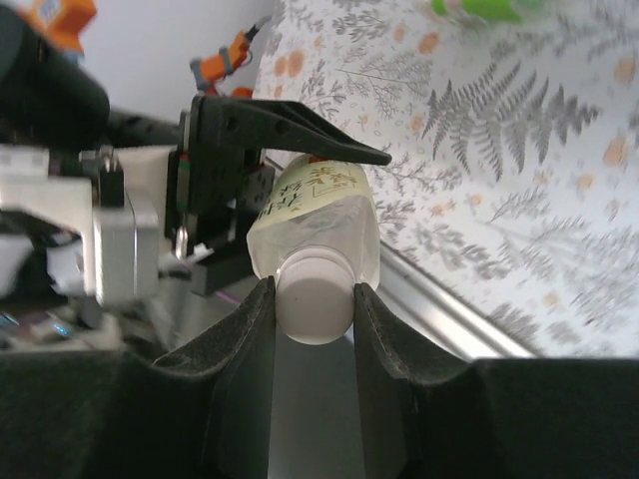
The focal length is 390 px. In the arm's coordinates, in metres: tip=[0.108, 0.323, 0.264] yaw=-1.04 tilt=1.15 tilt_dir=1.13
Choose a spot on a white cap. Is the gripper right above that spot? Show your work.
White cap: pixel (316, 276)
Where the gripper would land: (316, 288)
Error right in the image ~ 0.010 m
Error up in the image ~ 0.006 m
Image right, in the arm's axes = (cos(yaw), sin(yaw)) = (cos(-1.04), sin(-1.04)) = (0.506, -0.862)
Image up, in the arm's axes = (-sin(yaw), cos(yaw)) = (0.862, 0.506)
Move = error right * image right + error up * image up = 0.010 * (0.506, -0.862) + 0.006 * (0.862, 0.506) = (0.010, -0.006) m
Target = tip + move = (0.108, 0.323) + (0.010, -0.006) = (0.118, 0.317) m
Length of the move = sqrt(0.010**2 + (-0.006)**2) = 0.012 m
Lined up (within 0.02 m)? 0.012 < 0.02, so yes
